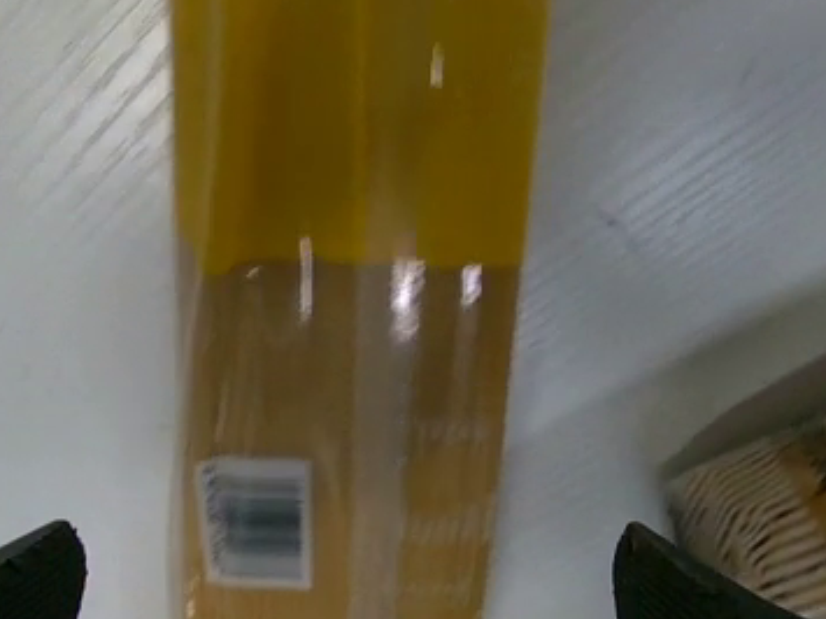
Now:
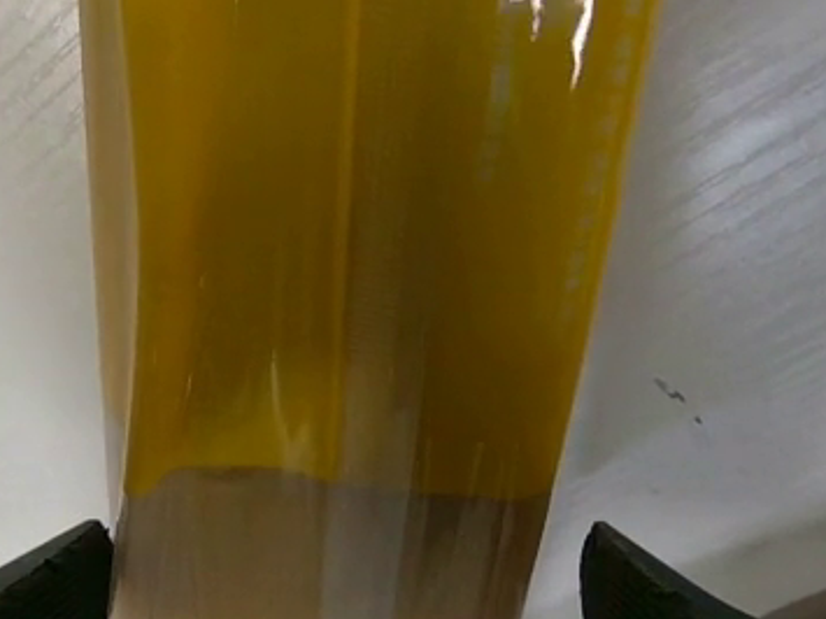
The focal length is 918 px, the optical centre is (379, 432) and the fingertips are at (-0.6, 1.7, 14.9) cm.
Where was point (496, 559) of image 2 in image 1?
[483, 327]
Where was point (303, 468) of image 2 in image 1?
[333, 255]
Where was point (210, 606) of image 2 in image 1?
[262, 399]
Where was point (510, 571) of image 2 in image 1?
[494, 338]
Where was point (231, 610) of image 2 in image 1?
[283, 397]
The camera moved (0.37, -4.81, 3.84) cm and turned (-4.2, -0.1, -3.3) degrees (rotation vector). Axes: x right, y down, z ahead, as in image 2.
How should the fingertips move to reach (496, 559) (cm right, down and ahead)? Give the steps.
Match in image 1: (483, 327)
Lens distortion: small
Corrected for the turn = (483, 327) rotated by (4.2, 0.1, 3.3) degrees = (494, 264)
Disparity in y = 264 - 559 = -295 px
Pixels from centre = 264 - 432 = -168 px
Depth = (focal length * move down - pixels from centre * move ahead) / disparity = (918 * (-4.81) - (-168) * 3.84) / (-295) = (-4415.58 - (-645.12)) / (-295) = -3770.46 / (-295) = 12.8 cm
Right of the camera = (x - centre x) * depth / focal length = (496 - 379) * 12.8 / 918 = 1.6 cm
Down from the camera = (y - centre y) * depth / focal length = (559 - 432) * 12.8 / 918 = 1.8 cm
From the fingertips = (right, down, depth) - fingertips = (1.6, 1.8, 12.8) - (-0.6, 1.7, 14.9) = (2.2, 0.1, -2.1) cm
Would closing now pinch that exact spot? maybe
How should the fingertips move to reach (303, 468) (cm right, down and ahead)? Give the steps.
Match in image 1: (333, 255)
Lens distortion: small
Corrected for the turn = (333, 255) rotated by (4.2, 0.1, 3.3) degrees = (346, 182)
Disparity in y = 182 - 468 = -286 px
Pixels from centre = 182 - 432 = -250 px
Depth = (focal length * move down - pixels from centre * move ahead) / disparity = (918 * (-4.81) - (-250) * 3.84) / (-286) = (-4415.58 - (-960)) / (-286) = -3455.58 / (-286) = 12.1 cm
Right of the camera = (x - centre x) * depth / focal length = (303 - 379) * 12.1 / 918 = -1.0 cm
Down from the camera = (y - centre y) * depth / focal length = (468 - 432) * 12.1 / 918 = 0.5 cm
From the fingertips = (right, down, depth) - fingertips = (-1.0, 0.5, 12.1) - (-0.6, 1.7, 14.9) = (-0.4, -1.2, -2.8) cm
Would closing now pinch that exact spot? no
